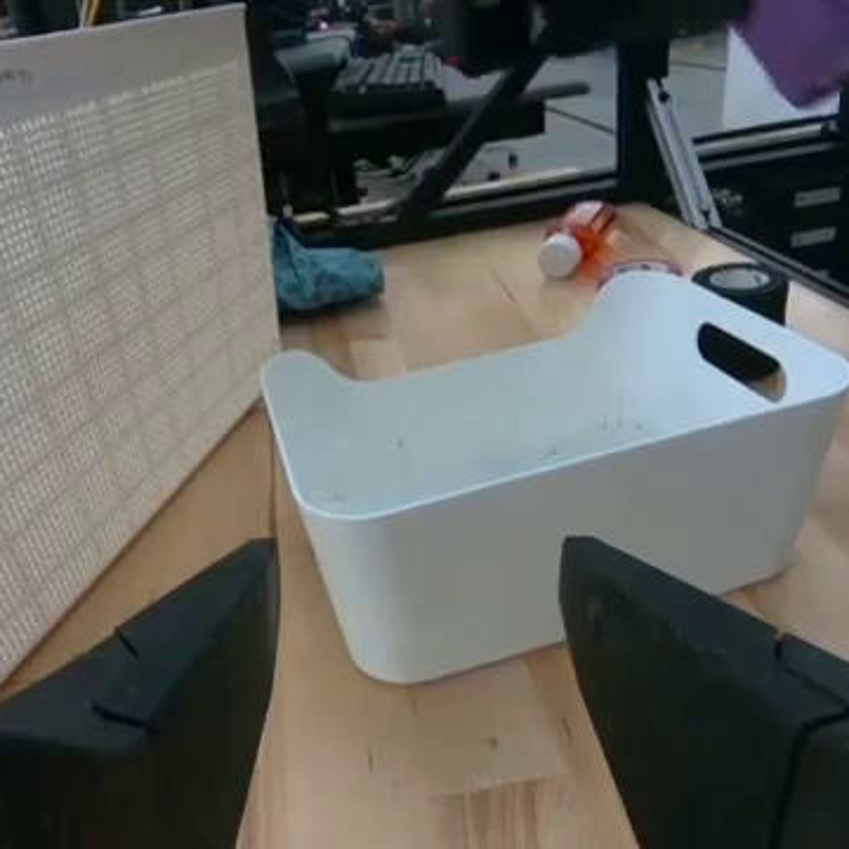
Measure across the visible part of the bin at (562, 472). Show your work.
True size ~ 18.0 cm
Edge pixels: (308, 529), (847, 391)
Size in pixels = sqrt((847 - 308)**2 + (529 - 391)**2) = 556 px
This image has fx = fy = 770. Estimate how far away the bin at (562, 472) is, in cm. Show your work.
Depth = focal length * true size / size in pixels = 770 * 18.0 / 556 = 24.9 cm
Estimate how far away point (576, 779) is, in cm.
23.2
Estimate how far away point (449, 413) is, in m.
0.372
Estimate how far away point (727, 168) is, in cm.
72.7
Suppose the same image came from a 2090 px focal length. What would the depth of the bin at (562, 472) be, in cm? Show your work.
Depth = focal length * true size / size in pixels = 2090 * 18.0 / 556 = 67.7 cm
